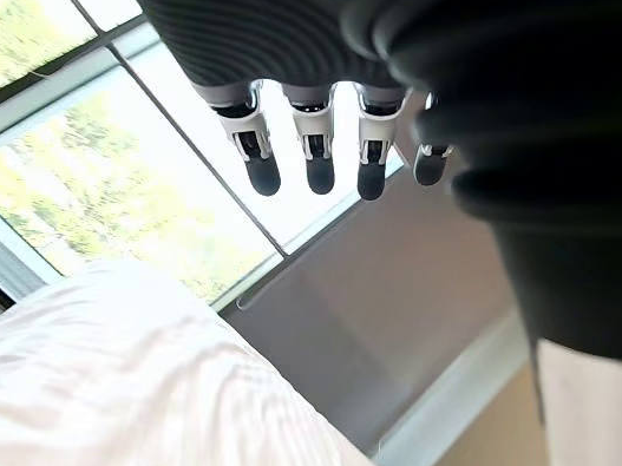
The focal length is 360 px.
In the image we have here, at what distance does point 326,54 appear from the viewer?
0.079 metres

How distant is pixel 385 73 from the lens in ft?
0.288

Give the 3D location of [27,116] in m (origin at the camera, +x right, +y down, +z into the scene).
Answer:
(-1.255, -0.520, 1.693)

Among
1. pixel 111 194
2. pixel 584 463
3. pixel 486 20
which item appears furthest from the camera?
pixel 111 194

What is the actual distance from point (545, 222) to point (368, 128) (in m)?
0.103

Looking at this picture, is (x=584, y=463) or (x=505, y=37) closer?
(x=505, y=37)

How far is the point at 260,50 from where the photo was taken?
0.261ft

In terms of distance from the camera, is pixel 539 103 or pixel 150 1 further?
pixel 150 1

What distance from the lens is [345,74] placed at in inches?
3.39

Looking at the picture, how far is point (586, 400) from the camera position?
0.063 meters

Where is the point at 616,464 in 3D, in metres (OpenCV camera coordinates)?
(0.058, 0.044, 0.063)

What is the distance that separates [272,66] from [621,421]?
100mm

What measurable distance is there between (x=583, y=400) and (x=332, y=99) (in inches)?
4.67

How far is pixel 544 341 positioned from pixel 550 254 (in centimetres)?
2.0

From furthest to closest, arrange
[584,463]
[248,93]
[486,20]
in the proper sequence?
[248,93] > [584,463] > [486,20]

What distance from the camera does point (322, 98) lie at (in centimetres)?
13.3

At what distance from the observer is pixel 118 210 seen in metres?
1.809

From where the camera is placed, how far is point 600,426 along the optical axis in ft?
0.207

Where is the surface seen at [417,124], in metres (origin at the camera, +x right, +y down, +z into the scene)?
(0.021, -0.021, 0.069)

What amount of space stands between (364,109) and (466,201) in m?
0.087

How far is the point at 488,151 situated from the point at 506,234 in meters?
0.015

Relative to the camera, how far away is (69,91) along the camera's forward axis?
1714 mm

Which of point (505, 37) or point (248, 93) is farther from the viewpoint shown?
point (248, 93)
